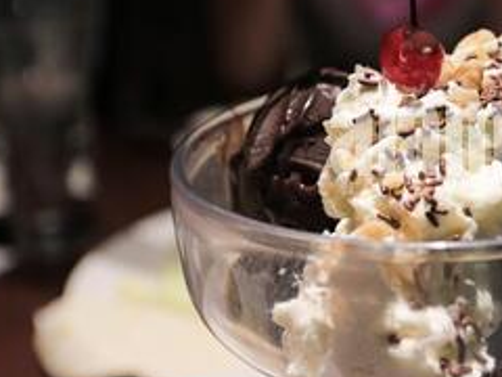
<question>More than 200cm between the camera and the white plate near (x=141, y=325)?</question>
<answer>No</answer>
<question>Taking 100cm as the threshold, is the red cherry beyond it from the camera?</question>
<answer>No</answer>
<question>What's the distance between the white plate near (x=141, y=325) and pixel (x=260, y=258)? Measure in centimetres. A rough figure will do.</question>
<answer>25cm</answer>
<question>Is pixel (x=155, y=262) nearer to the point the photo was taken from than the glass dessert bowl?</question>
<answer>No</answer>
<question>Find the distance between pixel (x=285, y=120) and the camera. Measure in centimetres. A rough figure will do.</question>
<answer>55cm</answer>
